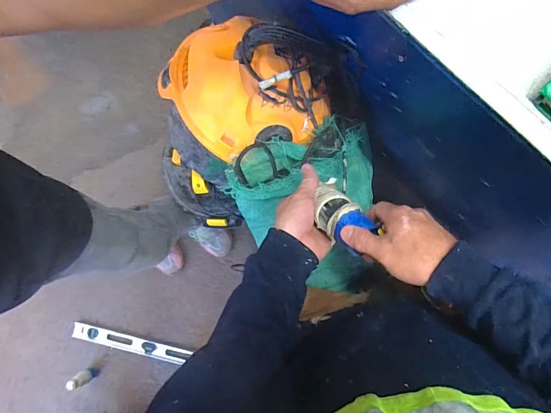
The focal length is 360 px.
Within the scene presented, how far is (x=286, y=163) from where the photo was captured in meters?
0.617

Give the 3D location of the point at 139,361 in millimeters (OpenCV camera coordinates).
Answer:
(-475, 546, 1311)

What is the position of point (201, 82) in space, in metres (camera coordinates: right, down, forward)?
(-0.116, -0.199, 0.592)

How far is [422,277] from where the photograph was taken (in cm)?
31.8

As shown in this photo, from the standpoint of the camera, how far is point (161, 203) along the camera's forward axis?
0.962m

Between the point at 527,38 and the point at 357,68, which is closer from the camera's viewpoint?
the point at 527,38

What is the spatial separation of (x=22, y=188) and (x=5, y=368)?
3.614 ft

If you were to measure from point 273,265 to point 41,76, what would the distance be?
4.475ft

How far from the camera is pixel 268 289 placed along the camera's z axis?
381 millimetres

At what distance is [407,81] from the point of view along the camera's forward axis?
488 millimetres

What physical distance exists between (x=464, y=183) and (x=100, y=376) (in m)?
1.359

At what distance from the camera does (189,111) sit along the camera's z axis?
2.023 ft

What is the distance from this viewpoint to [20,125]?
1337 millimetres

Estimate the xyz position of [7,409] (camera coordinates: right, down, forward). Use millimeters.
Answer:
(-928, 707, 1332)

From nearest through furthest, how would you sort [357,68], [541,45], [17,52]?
1. [541,45]
2. [357,68]
3. [17,52]

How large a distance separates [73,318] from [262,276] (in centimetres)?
123.2

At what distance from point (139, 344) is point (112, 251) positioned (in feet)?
2.478

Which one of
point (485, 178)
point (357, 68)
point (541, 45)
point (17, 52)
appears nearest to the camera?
point (541, 45)

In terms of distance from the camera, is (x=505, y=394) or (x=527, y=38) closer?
(x=505, y=394)

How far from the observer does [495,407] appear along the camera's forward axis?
235mm

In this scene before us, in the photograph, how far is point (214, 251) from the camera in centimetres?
131.0

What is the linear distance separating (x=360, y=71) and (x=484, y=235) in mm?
395
